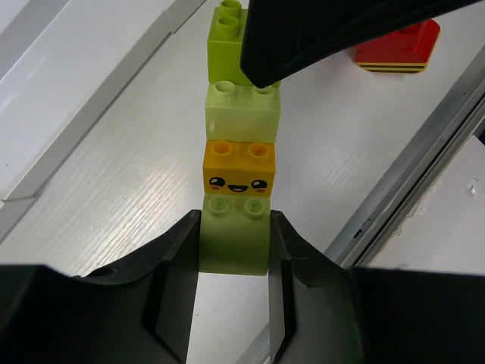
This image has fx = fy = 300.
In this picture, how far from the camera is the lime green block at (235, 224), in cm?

~13.3 cm

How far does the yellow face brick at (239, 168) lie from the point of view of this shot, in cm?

~12.8 cm

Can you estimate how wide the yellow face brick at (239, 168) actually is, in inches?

~1.2 in

